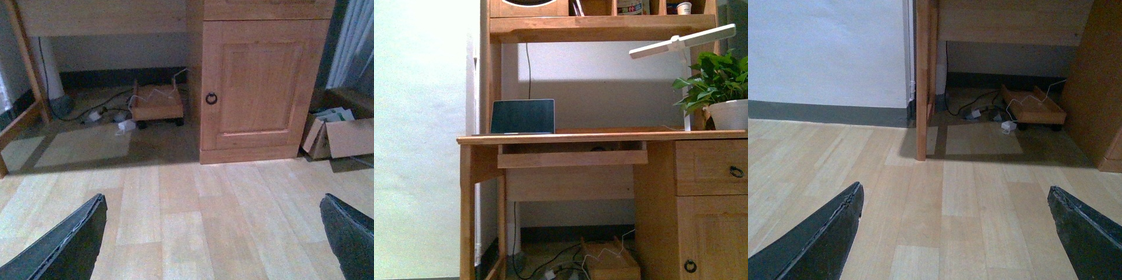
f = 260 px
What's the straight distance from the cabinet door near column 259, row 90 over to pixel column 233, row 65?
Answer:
13.6 centimetres
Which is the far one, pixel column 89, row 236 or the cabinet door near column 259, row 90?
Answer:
the cabinet door near column 259, row 90
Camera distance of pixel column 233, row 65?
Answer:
89.9 centimetres
